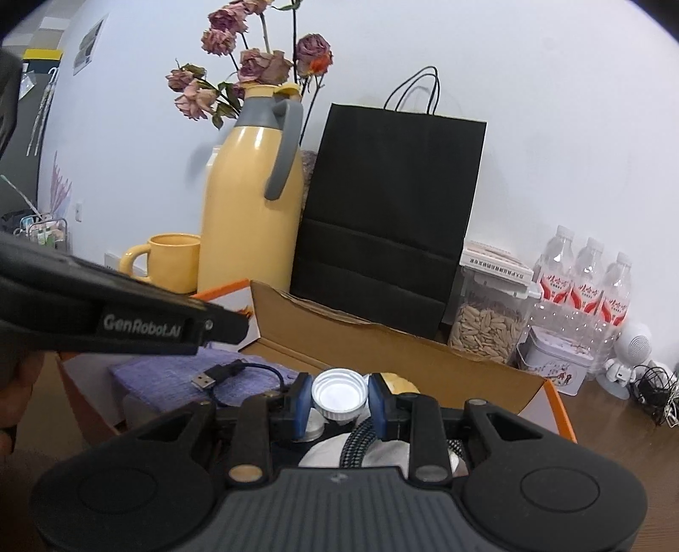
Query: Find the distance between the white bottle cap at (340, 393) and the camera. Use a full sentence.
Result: Along the camera's viewing axis, the white bottle cap at (340, 393) is 14.4cm out.
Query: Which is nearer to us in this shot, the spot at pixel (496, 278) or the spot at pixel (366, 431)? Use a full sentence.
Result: The nearer to the camera, of the spot at pixel (496, 278) and the spot at pixel (366, 431), is the spot at pixel (366, 431).
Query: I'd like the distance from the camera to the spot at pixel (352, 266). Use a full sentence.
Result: From where the picture was taken, the spot at pixel (352, 266) is about 48.8cm away.
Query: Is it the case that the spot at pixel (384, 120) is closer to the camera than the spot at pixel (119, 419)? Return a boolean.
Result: False
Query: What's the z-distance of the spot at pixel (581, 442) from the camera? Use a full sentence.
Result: The distance between the lens and the spot at pixel (581, 442) is 26.4cm.
